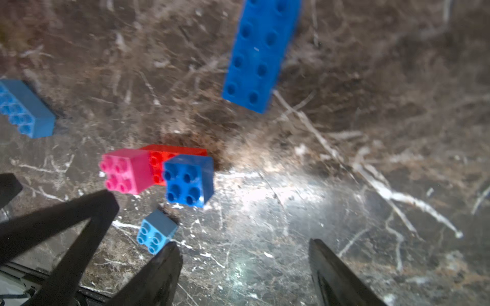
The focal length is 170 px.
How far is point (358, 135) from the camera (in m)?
0.119
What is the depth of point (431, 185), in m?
0.114
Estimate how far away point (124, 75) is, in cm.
16.6
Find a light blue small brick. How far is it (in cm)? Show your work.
Position in the image: (159, 227)
Endpoints: (144, 244), (167, 217)
Apparent size = √((167 - 144)² + (244 - 217)²) = 35 px
Actual size ≈ 3.8 cm
Distance from the camera = focal length · actual size / apparent size = 170 · 3.8 / 35 = 18.5 cm
